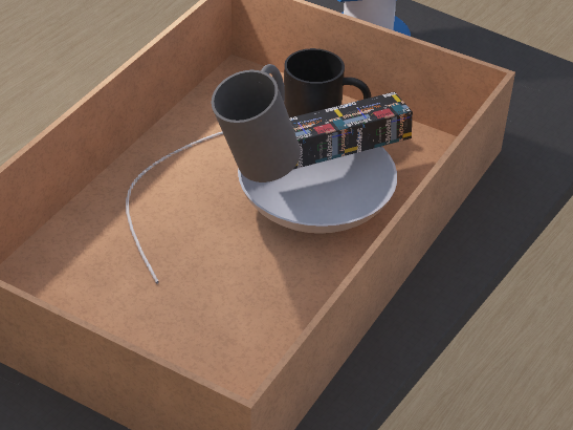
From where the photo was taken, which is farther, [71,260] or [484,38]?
[484,38]

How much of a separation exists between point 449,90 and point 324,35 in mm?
179

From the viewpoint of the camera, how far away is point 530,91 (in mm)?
1678

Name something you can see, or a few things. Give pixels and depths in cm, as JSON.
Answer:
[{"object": "box", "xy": [352, 128], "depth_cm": 146.6}, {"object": "mug", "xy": [263, 134], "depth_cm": 134.8}]

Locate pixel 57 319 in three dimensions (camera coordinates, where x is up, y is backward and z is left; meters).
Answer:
(-0.099, -1.194, 0.217)

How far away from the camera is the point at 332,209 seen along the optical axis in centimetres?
148.2

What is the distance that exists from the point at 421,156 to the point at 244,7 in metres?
0.312

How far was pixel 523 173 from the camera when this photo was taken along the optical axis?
1.552 meters

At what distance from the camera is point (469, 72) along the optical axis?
5.019ft

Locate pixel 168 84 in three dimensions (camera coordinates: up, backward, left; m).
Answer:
(0.164, -1.592, 0.149)

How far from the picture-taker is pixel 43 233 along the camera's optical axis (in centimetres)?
144.2

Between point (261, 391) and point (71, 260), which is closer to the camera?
point (261, 391)

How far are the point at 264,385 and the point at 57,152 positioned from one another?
1.432ft

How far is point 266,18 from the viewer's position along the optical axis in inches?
64.86

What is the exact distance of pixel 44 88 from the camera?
2739mm

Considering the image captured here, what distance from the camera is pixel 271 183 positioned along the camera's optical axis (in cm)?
150.8

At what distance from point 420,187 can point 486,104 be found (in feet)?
0.566
